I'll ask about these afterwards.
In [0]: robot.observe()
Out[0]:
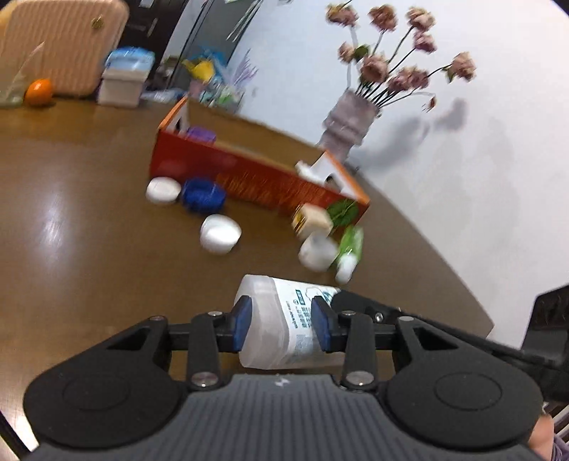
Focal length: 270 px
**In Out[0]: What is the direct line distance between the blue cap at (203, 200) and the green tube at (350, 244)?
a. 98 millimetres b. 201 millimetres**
b

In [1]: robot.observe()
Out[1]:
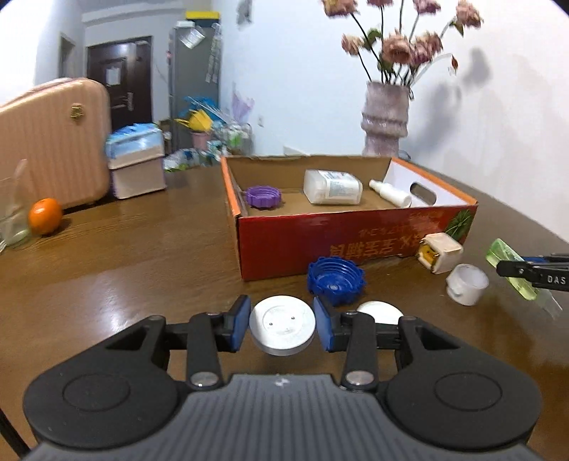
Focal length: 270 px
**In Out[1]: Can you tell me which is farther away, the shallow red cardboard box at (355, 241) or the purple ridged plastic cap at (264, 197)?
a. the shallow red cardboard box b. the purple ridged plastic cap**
b

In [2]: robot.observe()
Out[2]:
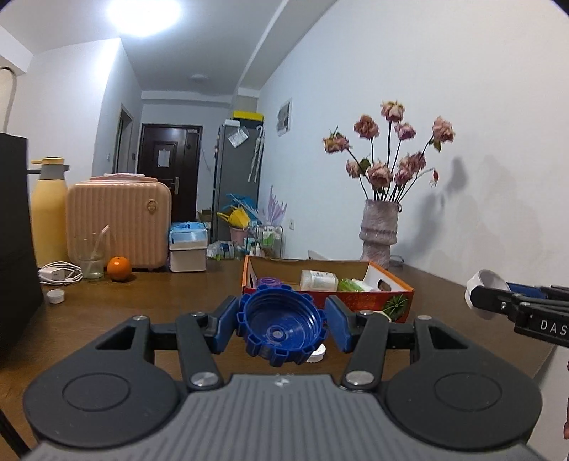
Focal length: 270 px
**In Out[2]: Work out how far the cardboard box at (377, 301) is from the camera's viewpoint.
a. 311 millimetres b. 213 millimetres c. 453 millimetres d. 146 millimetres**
c

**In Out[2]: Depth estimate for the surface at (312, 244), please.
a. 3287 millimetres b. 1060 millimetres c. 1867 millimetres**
c

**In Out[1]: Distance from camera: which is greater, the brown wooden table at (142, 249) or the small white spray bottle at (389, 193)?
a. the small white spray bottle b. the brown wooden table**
a

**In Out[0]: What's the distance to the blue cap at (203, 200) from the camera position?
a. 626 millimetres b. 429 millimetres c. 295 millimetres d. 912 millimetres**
c

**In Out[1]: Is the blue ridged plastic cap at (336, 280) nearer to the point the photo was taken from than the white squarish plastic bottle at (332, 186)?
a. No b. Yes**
b

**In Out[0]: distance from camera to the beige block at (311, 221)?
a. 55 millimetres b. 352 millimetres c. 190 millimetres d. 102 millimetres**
b

